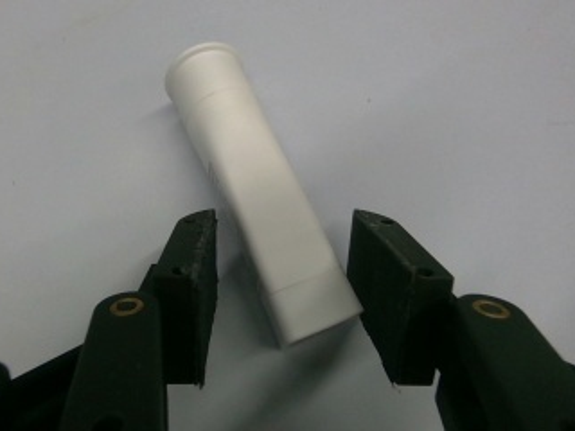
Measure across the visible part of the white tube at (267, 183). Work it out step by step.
Actual size ≈ 1.9 cm
Edge pixels: (229, 202), (291, 173)
Apparent size = √((291 - 229)² + (202 - 173)²) = 68 px
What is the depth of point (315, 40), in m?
0.157
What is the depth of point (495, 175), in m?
0.128
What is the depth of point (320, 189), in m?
0.128
